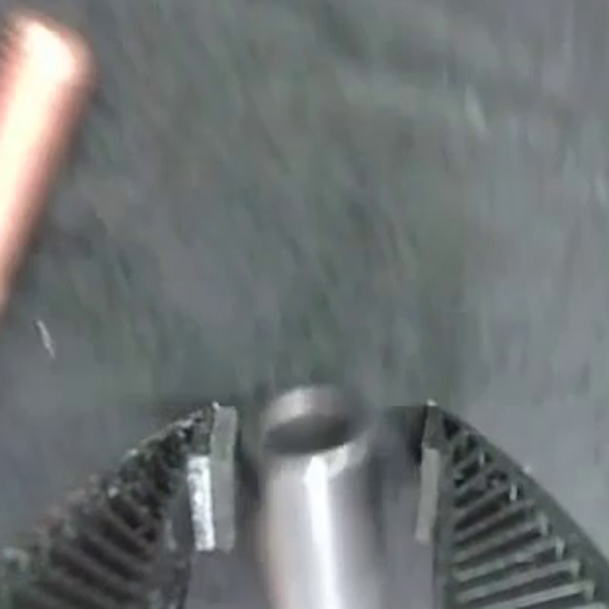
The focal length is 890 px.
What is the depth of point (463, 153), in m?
0.110
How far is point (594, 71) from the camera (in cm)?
10.5
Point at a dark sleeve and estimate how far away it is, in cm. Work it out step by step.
Position in the image: (315, 535)
Opposite edges: (258, 536), (374, 528)
Span in pixels = √((374 − 258)² + (536 − 528)²) = 116 px
Physical span ≈ 1.6 cm
Distance = focal length × physical span ÷ span in pixels = 890 × 1.6 ÷ 116 = 12.3 cm
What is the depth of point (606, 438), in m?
0.127
